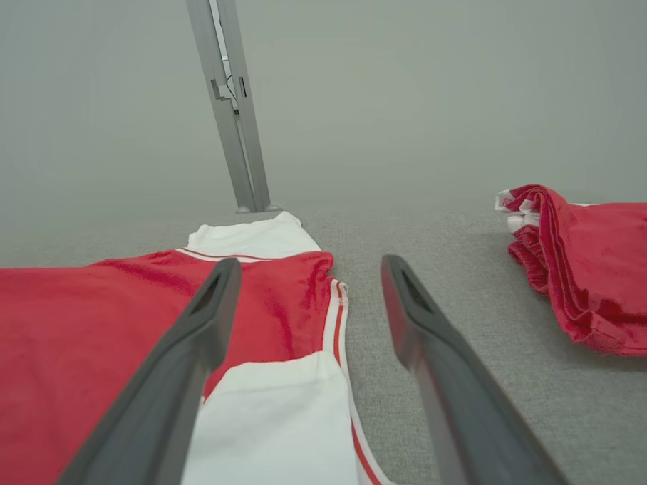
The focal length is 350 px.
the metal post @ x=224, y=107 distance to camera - 66 cm
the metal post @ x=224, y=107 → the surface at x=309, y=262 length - 48 cm
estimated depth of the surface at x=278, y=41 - 60 cm
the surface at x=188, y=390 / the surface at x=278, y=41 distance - 65 cm
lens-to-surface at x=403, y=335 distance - 9 cm
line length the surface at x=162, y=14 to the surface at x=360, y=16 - 34 cm
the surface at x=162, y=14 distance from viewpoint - 57 cm
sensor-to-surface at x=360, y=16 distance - 57 cm
